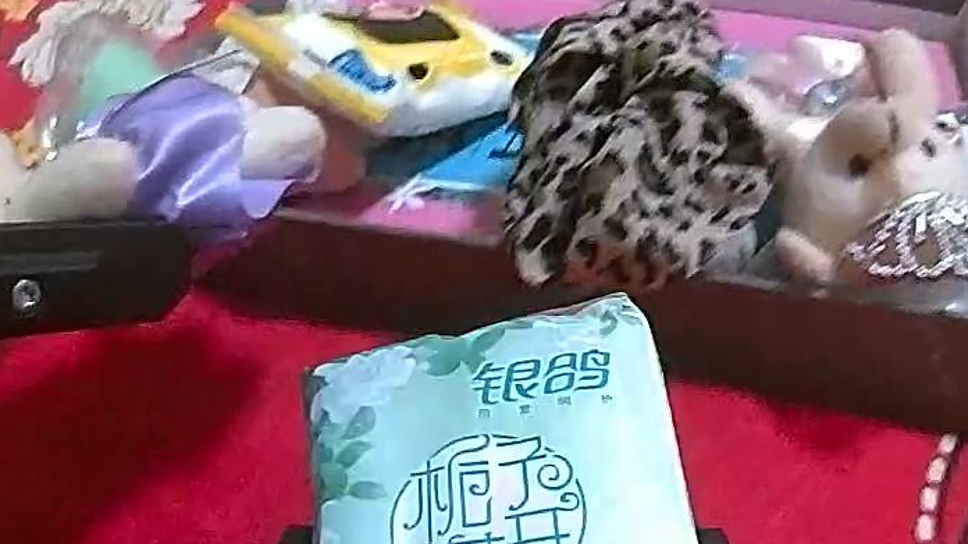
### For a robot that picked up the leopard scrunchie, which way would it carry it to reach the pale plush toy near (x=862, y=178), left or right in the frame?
right

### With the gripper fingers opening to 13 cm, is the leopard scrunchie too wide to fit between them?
No.

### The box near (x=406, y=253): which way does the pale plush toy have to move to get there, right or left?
left

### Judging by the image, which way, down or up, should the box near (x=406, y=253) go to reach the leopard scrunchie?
up

